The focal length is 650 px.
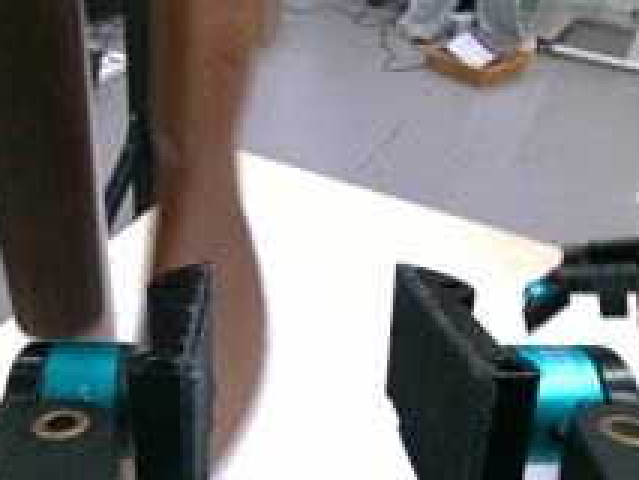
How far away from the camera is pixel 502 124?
254.0 cm

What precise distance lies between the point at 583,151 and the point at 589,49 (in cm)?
118.5

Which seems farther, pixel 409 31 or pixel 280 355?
pixel 409 31

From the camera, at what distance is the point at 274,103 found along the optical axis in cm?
247.8

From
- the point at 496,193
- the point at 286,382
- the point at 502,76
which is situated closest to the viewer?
the point at 286,382

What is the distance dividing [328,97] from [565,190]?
934mm

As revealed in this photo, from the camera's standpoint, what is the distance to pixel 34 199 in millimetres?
111

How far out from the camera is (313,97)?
2.566 meters

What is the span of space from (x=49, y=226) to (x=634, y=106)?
3.084 metres

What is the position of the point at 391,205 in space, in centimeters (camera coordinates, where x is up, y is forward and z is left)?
(3.8, 76.9, -7.9)

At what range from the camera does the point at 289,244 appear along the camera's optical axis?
67.4 centimetres

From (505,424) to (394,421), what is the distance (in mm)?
443

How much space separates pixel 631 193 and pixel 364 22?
1.714 metres

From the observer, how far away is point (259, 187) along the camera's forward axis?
762 mm

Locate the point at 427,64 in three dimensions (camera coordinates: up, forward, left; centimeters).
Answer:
(76.1, 297.9, -45.7)

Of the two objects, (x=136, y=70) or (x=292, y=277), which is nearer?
(x=292, y=277)

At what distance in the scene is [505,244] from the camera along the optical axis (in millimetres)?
732

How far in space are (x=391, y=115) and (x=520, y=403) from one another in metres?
2.483

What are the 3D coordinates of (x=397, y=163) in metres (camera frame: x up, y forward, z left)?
(0.245, 2.189, -0.244)

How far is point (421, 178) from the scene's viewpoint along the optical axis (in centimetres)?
211.8

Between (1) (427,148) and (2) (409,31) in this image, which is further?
(2) (409,31)

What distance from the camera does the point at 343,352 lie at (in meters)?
0.554

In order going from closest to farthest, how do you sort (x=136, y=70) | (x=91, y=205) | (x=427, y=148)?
(x=91, y=205)
(x=136, y=70)
(x=427, y=148)
